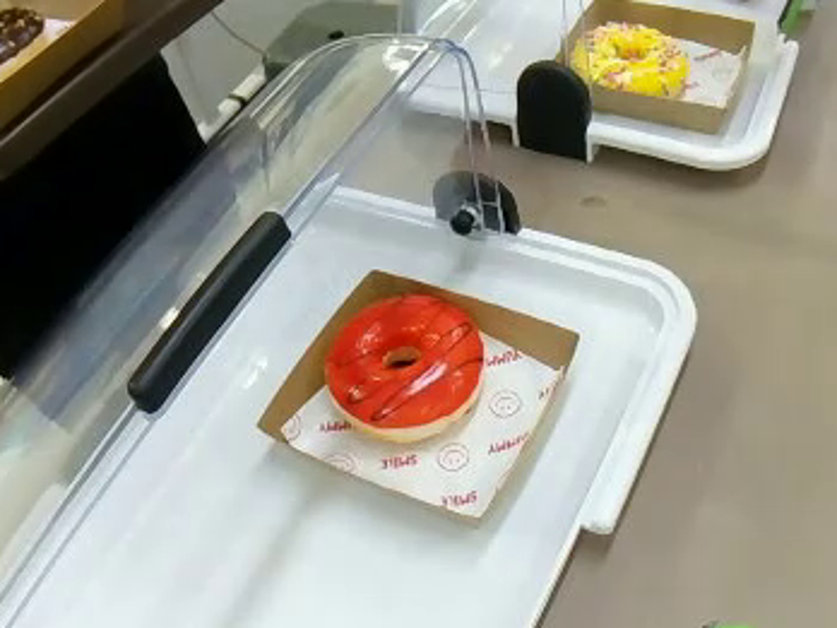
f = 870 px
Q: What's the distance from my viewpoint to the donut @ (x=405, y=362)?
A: 0.495 meters
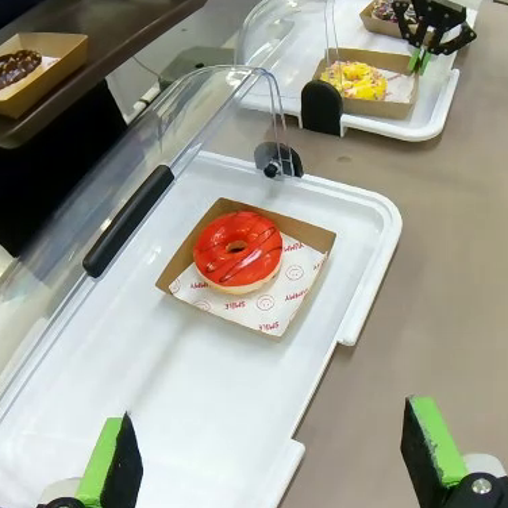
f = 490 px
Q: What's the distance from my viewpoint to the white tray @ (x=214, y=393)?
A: 0.440 meters
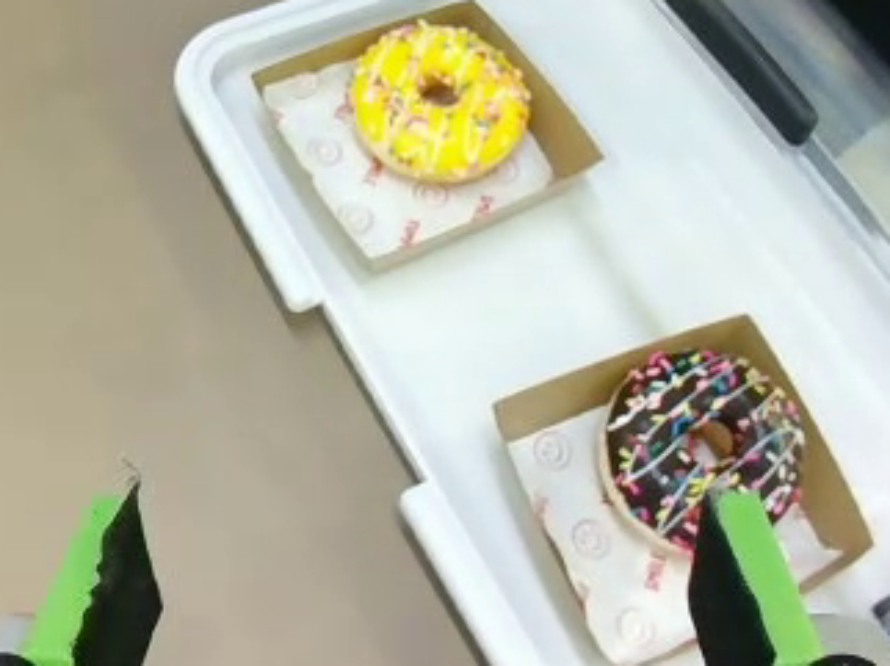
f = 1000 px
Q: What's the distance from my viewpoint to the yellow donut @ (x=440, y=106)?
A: 0.515 meters
